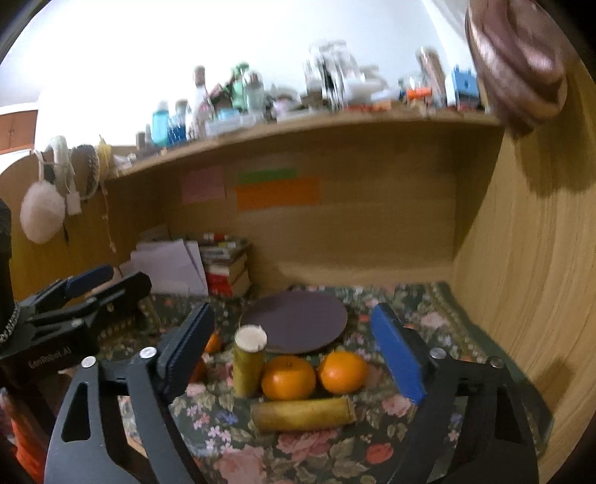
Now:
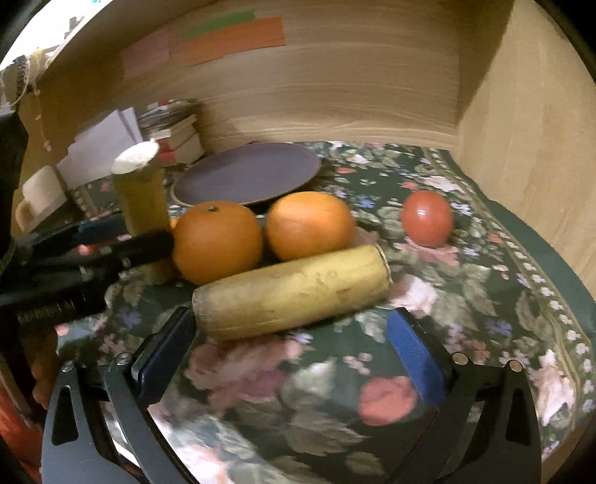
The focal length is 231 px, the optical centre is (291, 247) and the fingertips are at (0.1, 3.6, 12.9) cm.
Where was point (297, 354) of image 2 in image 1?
[336, 436]
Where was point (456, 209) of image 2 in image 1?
[441, 342]
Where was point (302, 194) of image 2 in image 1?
[339, 353]
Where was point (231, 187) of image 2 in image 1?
[283, 331]
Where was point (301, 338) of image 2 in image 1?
[338, 428]
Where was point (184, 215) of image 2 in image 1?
[270, 364]
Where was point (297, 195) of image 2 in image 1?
[336, 354]
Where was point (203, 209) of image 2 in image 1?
[283, 364]
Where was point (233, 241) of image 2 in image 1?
[303, 383]
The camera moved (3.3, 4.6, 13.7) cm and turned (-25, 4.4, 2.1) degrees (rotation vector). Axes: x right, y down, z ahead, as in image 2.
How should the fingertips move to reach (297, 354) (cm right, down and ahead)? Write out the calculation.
Same point in image 1: (336, 436)
Lens distortion: too large to triangulate
Estimated depth ≈ 11.2 cm
Right of the camera ≈ 0.3 cm
Down from the camera ≈ 5.7 cm
From the fingertips = (right, down, depth) − fingertips = (0.3, 5.7, 11.2) − (0.1, 3.6, 12.9) = (0.2, 2.1, -1.7) cm
Would the fingertips close on that exact spot? maybe
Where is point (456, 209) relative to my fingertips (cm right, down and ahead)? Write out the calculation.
Same point in image 1: (441, 342)
Lens distortion: too large to triangulate
Estimated depth ≈ 21.1 cm
Right of the camera ≈ 18.9 cm
Down from the camera ≈ -4.4 cm
From the fingertips = (right, down, depth) − fingertips = (18.9, -4.4, 21.1) − (0.1, 3.6, 12.9) = (18.8, -8.0, 8.2) cm
Would the fingertips close on that exact spot? no
